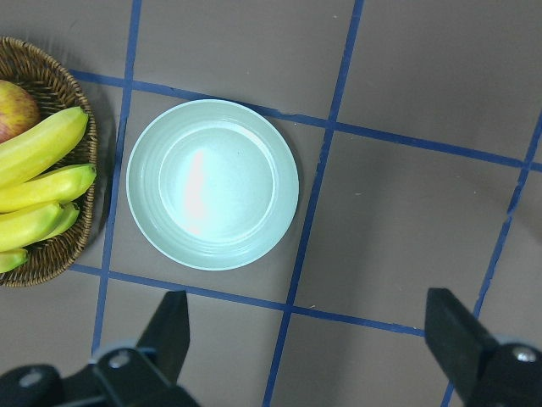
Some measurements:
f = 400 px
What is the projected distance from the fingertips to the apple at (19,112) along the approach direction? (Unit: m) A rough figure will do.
0.26 m
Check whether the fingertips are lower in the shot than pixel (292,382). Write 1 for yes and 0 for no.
0
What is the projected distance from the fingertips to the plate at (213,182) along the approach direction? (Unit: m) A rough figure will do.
0.31 m
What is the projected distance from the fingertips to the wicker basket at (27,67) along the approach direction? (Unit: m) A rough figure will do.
0.30 m
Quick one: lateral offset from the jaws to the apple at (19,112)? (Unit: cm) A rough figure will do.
28 cm left
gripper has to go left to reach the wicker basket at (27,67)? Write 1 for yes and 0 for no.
1
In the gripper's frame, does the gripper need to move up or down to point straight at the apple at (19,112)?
Up
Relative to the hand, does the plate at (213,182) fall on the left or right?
Left
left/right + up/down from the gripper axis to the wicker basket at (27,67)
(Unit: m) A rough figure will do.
0.29 m left; 0.13 m up
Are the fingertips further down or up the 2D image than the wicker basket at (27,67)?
Down
